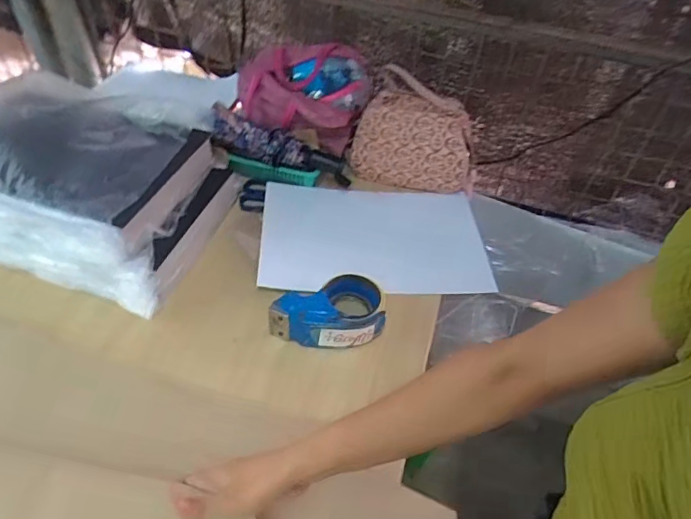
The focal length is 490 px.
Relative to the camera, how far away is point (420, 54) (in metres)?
1.006

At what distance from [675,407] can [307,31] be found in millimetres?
970

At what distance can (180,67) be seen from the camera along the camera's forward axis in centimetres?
118.0

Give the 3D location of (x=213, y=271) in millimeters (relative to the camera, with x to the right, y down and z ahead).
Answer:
(-214, 19, 793)

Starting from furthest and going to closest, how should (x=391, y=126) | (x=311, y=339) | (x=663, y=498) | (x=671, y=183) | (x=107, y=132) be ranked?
(x=671, y=183), (x=391, y=126), (x=107, y=132), (x=311, y=339), (x=663, y=498)

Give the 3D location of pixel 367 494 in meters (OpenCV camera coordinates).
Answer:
(0.026, 0.271, 0.563)

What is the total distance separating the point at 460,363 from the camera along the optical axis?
0.431 metres

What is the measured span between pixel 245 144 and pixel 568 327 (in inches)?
26.89

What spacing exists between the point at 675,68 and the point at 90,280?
1.075 metres

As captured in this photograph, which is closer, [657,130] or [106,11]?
[657,130]

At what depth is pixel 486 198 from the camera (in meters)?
1.117

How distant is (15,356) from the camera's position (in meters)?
0.710

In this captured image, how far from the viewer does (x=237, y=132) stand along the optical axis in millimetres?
891

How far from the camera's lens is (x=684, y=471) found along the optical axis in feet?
0.735

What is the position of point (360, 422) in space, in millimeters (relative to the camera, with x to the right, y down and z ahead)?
(14, 146, 439)

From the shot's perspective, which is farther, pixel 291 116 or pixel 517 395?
pixel 291 116

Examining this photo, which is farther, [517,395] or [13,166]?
[13,166]

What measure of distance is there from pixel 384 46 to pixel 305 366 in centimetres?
67.4

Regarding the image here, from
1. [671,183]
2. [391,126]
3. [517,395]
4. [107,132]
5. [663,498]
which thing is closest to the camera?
[663,498]

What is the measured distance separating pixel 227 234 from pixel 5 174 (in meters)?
0.331

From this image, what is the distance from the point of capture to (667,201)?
3.442 ft

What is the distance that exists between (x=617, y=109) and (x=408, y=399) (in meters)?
0.827

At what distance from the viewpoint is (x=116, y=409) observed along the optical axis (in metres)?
0.731
